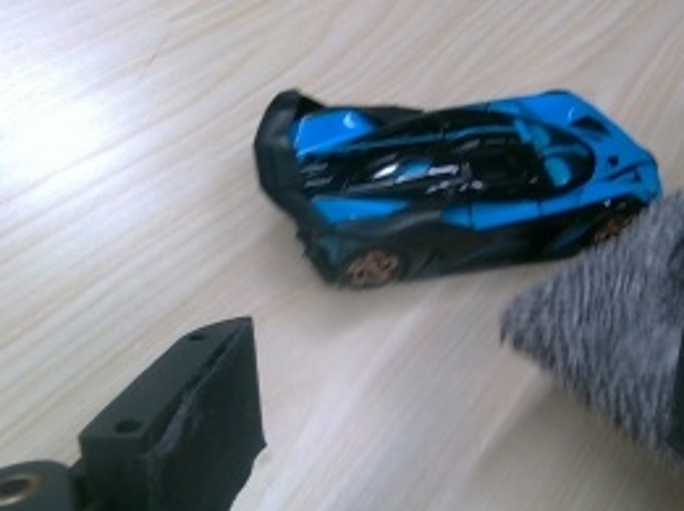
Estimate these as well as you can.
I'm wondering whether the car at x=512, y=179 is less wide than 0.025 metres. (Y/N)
N.
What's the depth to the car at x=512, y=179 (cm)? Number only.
19.0
